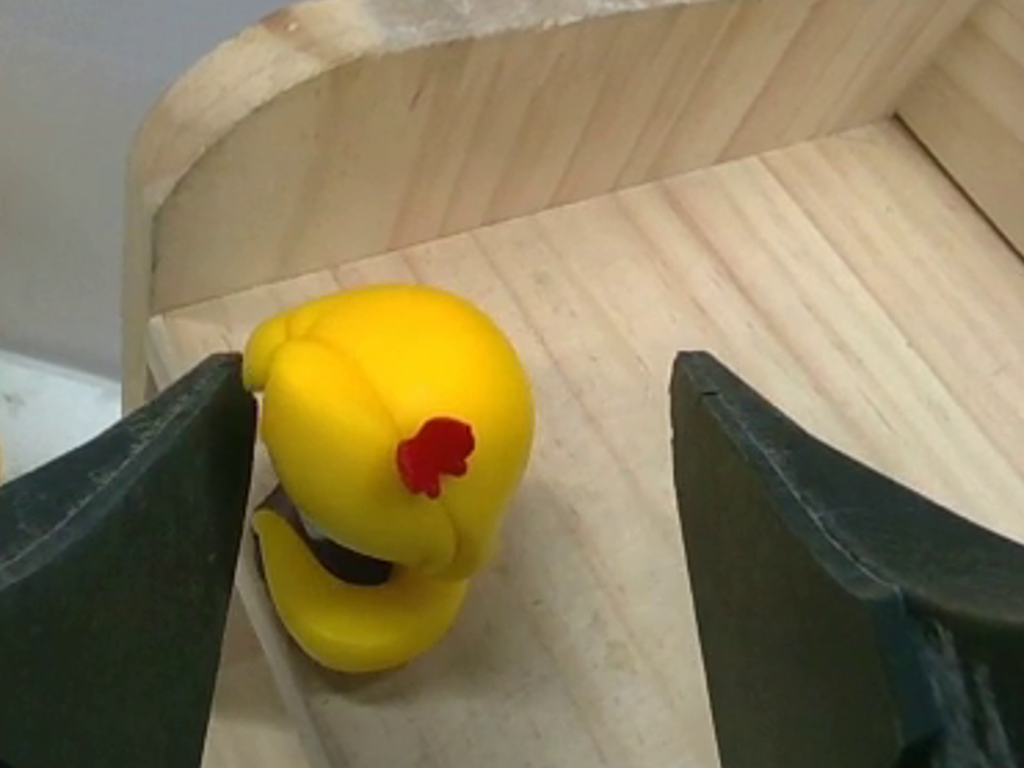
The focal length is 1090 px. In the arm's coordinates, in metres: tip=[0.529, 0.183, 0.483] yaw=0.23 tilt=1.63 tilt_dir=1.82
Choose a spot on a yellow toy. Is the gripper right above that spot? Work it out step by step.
Yellow toy: pixel (396, 424)
Where the gripper would land: (459, 378)
Offset right in the image ≈ -0.011 m
Offset up in the image ≈ -0.021 m
Image right, in the arm's axes = (cos(yaw), sin(yaw)) = (cos(0.23), sin(0.23)) = (0.974, 0.228)
Image up, in the arm's axes = (-sin(yaw), cos(yaw)) = (-0.228, 0.974)
Move = offset right * image right + offset up * image up = -0.011 * (0.974, 0.228) + (-0.021) * (-0.228, 0.974) = (-0.006, -0.023) m
Goal = tip + move = (0.529, 0.183) + (-0.006, -0.023) = (0.523, 0.160) m
Distance to move = sqrt((-0.006)^2 + (-0.023)^2) = 0.024 m
Lined up (within 0.02 m)? 0.024 >= 0.02, so no
